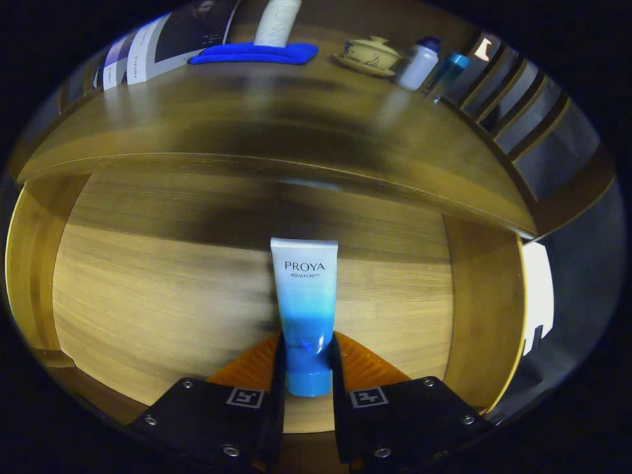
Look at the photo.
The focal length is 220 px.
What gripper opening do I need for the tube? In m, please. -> Just about 0.033 metres.
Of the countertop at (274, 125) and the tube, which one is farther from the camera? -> The tube, it's more distant.
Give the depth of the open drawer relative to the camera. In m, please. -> I'd say 0.153 metres.
